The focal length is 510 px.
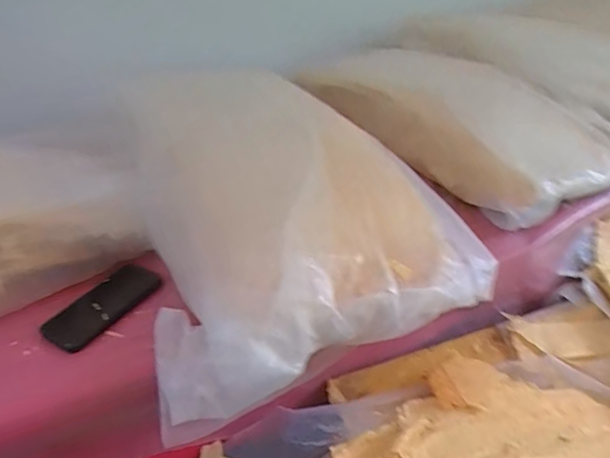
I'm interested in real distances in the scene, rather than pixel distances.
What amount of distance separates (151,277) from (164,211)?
107mm

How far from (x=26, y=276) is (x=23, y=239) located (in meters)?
0.055

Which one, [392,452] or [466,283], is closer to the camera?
[392,452]

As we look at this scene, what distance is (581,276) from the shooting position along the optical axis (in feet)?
2.704

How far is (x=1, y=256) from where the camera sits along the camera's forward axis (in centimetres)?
69.7

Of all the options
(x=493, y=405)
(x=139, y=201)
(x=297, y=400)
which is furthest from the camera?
(x=139, y=201)

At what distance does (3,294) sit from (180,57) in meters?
0.427

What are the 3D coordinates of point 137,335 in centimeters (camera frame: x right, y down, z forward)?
(-22.7, 14.5, 69.4)

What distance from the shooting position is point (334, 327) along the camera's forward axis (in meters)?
0.592

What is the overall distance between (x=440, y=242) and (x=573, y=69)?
67.9 cm

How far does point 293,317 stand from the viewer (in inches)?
22.33

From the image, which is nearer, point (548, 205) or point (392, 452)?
point (392, 452)

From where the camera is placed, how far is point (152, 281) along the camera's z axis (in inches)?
30.33

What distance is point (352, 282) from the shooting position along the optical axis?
609 millimetres

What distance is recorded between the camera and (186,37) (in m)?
0.714

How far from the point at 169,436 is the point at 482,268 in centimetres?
44.3

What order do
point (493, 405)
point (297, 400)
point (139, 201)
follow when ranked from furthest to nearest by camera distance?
point (139, 201)
point (297, 400)
point (493, 405)

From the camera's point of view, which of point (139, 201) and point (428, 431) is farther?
point (139, 201)

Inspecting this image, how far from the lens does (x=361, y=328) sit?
0.611 m

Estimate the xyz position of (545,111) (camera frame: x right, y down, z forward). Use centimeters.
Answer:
(42.3, -20.6, 89.9)

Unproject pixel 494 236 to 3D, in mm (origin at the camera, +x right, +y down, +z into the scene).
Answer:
(293, 12, 789)

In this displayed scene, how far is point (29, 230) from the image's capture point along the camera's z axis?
72.1cm

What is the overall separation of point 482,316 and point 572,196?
22.7cm
